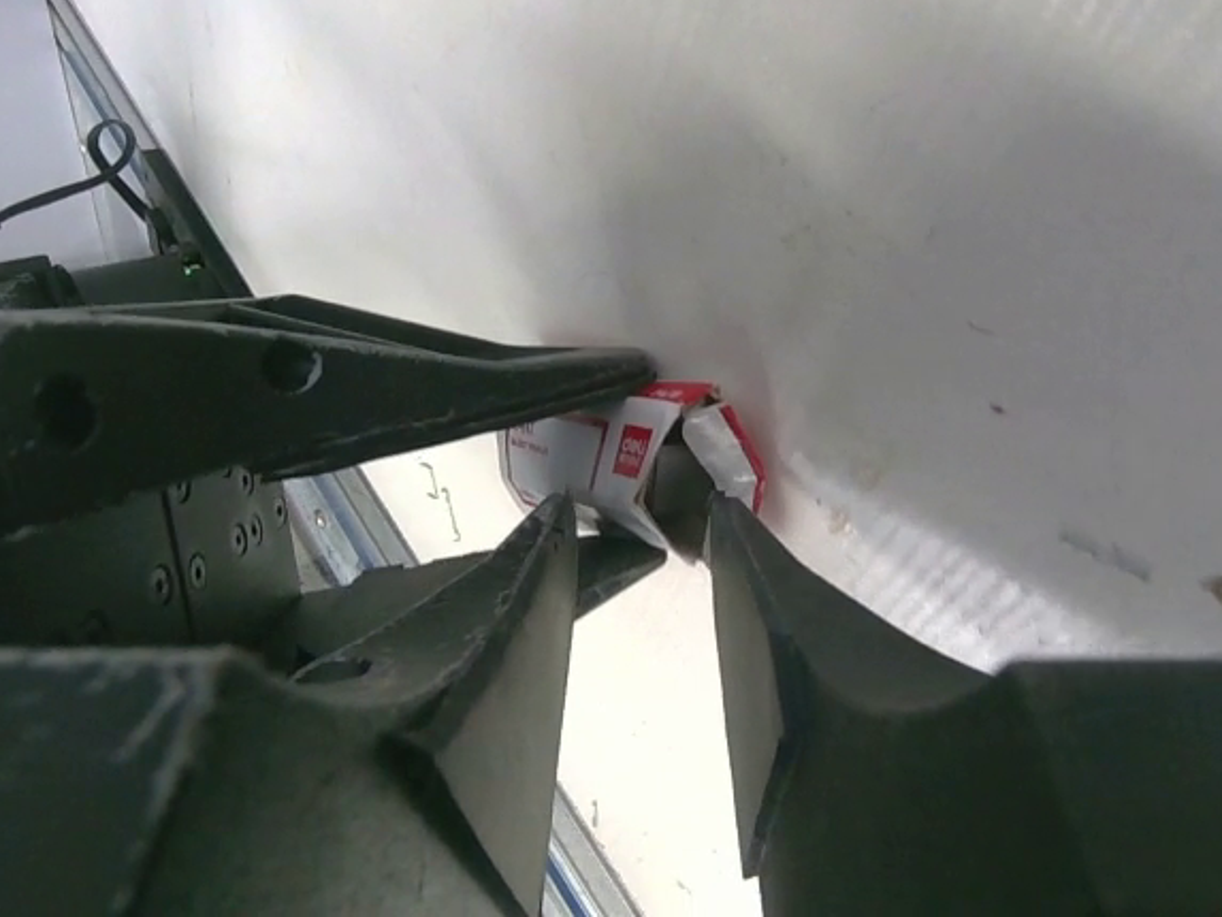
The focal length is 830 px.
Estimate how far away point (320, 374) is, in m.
0.119
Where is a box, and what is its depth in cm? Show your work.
Location: (640, 459)
Edges: (612, 406), (656, 544)
Apparent size = √((656 - 612)² + (544 - 406)²) = 145 px
Actual size ≈ 2.9 cm
Depth = focal length × actual size / apparent size = 830 × 2.9 / 145 = 16.6 cm
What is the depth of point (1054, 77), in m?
0.101
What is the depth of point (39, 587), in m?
0.098
